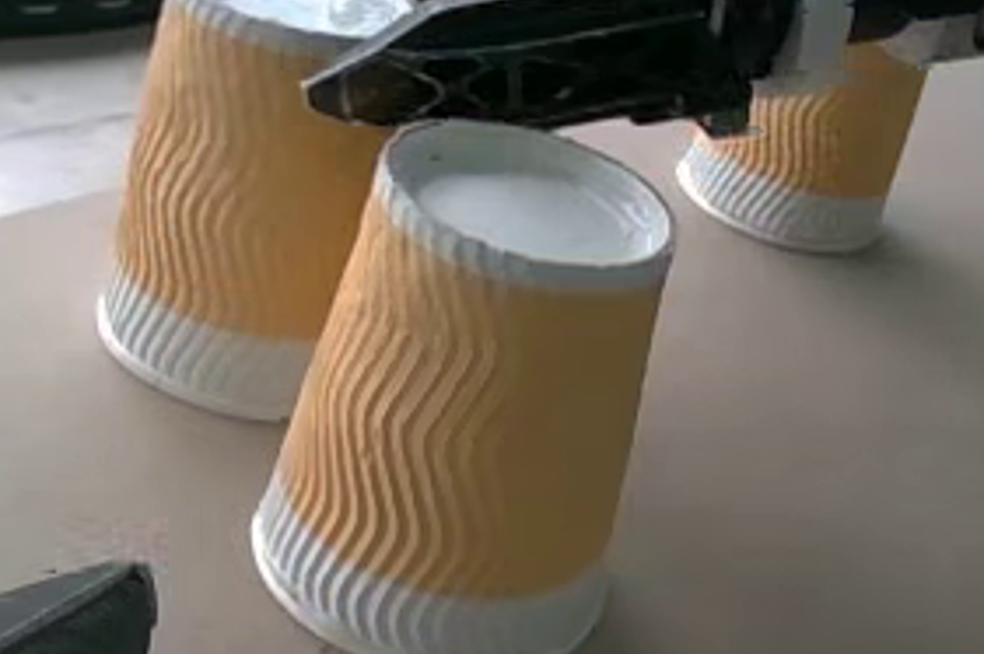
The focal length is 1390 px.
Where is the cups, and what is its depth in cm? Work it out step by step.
Pixel: (467, 400)
Opposite edges: (310, 371), (633, 435)
Size in pixels = √((633 − 310)² + (435 − 371)²) = 329 px
Actual size ≈ 5.9 cm
Distance = focal length × actual size / size in pixels = 1390 × 5.9 / 329 = 24.9 cm
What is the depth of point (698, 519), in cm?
30.9
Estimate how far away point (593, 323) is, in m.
0.232
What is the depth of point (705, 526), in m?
0.307
